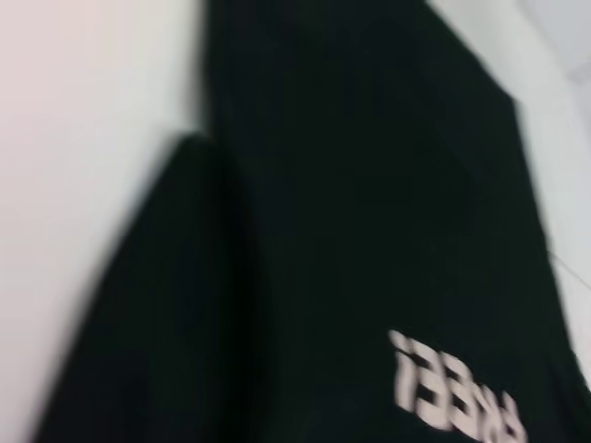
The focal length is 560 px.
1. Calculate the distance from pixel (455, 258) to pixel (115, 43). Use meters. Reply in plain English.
The distance from pixel (455, 258) to pixel (115, 43) is 0.307 m.
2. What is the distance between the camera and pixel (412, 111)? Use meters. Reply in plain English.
Pixel (412, 111) appears at a camera distance of 0.490 m.
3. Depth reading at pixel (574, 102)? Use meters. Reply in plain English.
Along the camera's viewing axis, pixel (574, 102) is 1.073 m out.
